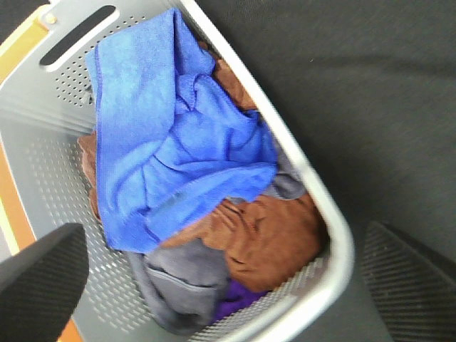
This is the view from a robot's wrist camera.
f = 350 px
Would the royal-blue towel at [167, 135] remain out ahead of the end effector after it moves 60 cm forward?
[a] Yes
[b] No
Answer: [b]
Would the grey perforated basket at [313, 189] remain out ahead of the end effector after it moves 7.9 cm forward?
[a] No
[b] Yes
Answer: [b]
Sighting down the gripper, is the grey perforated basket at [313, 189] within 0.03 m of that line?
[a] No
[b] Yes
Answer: [a]
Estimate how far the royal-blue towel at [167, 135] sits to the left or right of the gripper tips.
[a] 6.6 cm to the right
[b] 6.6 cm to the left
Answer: [b]
